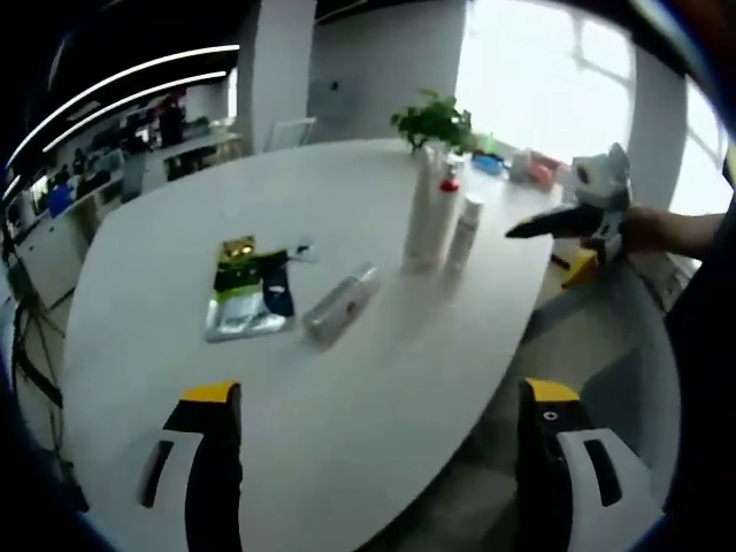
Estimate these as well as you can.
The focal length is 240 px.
The depth of the point at 324,291 is 31.9 cm.
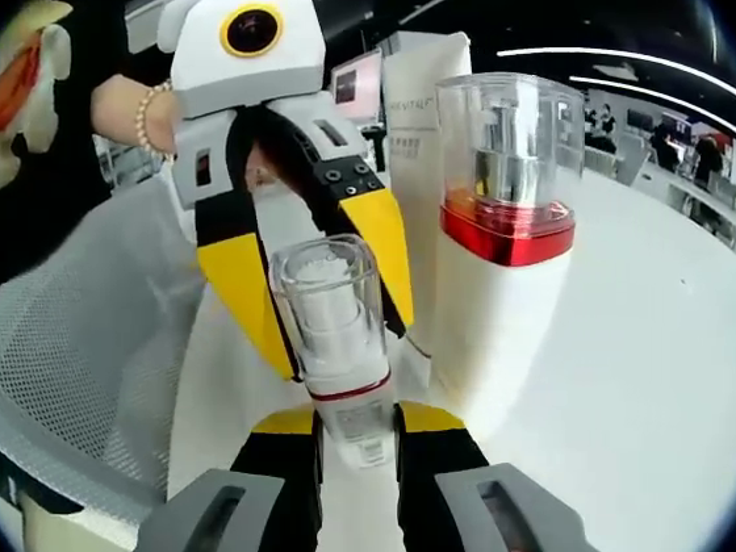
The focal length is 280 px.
The depth of the point at 199,446 is 13.6 cm.
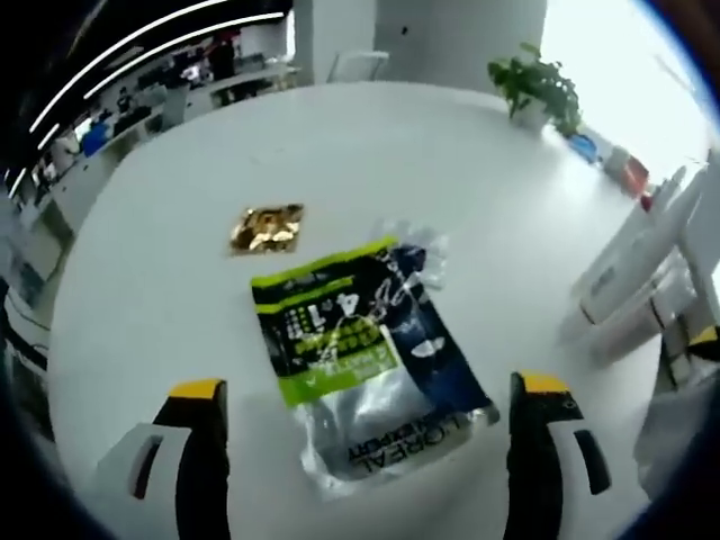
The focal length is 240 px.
The depth of the point at 538,246 is 21.2 cm.
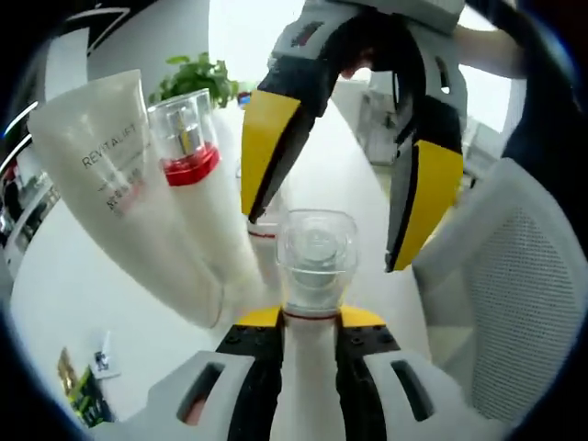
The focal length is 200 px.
The depth of the point at 380,77 is 159.7 cm.
